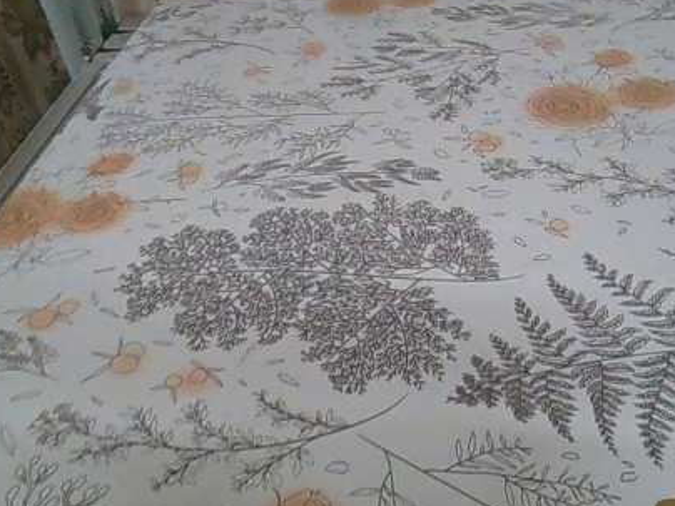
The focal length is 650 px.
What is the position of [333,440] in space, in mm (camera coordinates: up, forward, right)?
(-61, 210, -1)

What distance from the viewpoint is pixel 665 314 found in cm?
23.8

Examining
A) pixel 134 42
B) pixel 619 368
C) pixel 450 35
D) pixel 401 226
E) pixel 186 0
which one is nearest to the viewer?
pixel 619 368

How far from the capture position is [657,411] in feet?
0.69

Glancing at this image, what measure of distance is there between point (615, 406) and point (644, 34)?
264 mm

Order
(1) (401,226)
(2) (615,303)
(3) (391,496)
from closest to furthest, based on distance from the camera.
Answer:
(3) (391,496) < (2) (615,303) < (1) (401,226)

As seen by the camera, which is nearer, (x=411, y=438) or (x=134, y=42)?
(x=411, y=438)

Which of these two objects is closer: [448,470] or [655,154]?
[448,470]

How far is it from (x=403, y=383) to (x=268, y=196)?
12.4 cm

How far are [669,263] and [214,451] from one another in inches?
7.28

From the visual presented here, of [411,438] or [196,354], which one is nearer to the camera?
[411,438]

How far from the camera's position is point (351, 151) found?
329 millimetres

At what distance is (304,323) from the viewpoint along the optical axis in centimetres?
24.8

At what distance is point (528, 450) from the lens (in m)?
0.20

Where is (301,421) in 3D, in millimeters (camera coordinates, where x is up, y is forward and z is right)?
(-57, 216, -12)

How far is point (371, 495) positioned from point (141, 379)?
95 millimetres

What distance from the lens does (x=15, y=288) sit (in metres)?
0.28

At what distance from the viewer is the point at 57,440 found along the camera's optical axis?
0.22m

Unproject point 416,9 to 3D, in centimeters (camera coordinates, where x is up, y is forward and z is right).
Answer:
(15.9, 44.1, 5.1)

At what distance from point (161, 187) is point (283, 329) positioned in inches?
4.60

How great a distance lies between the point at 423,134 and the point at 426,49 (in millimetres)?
92

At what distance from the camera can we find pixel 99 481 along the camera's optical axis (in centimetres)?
20.4

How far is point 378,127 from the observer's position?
34.3cm
